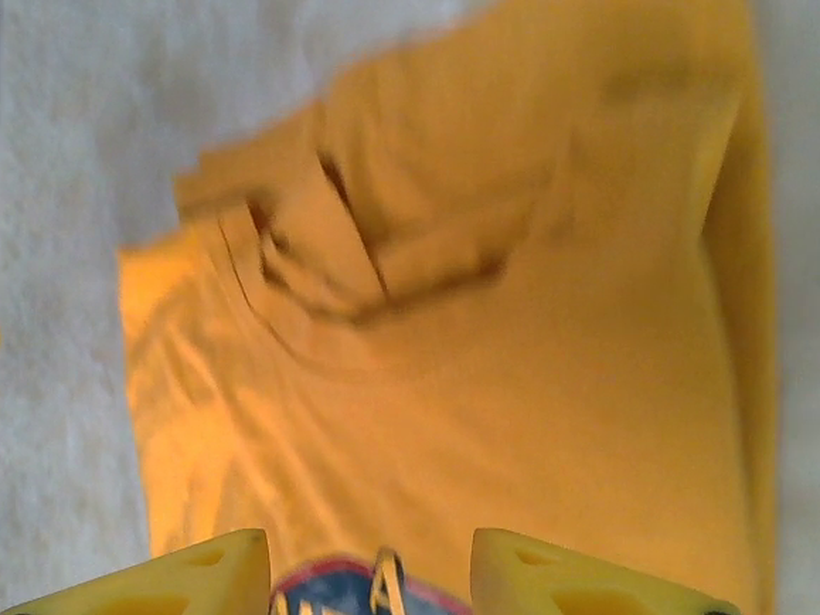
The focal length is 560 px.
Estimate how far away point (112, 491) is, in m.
0.380
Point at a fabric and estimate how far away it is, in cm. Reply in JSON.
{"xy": [466, 301], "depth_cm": 16.5}
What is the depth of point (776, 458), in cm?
13.7
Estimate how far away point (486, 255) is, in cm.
17.3
